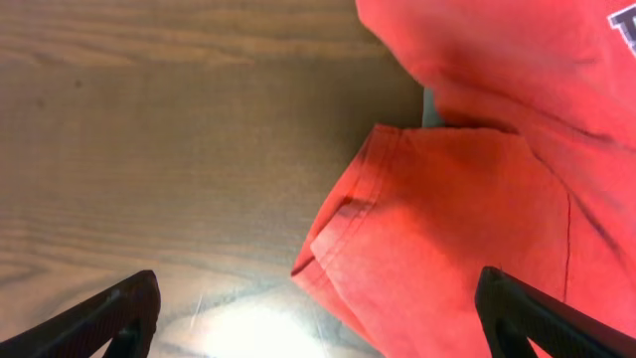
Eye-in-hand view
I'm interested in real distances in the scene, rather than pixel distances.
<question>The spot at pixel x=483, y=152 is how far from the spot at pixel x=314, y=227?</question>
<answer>Best guess: 12.9 cm.</answer>
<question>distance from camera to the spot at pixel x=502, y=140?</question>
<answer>Estimated at 21.6 cm.</answer>
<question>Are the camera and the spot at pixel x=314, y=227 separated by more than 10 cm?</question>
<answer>yes</answer>
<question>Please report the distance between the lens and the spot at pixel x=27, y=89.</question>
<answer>Looks like 28.8 cm.</answer>
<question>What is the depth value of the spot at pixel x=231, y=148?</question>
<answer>Approximately 26.5 cm.</answer>
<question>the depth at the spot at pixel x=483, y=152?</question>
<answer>Estimated at 21.7 cm.</answer>
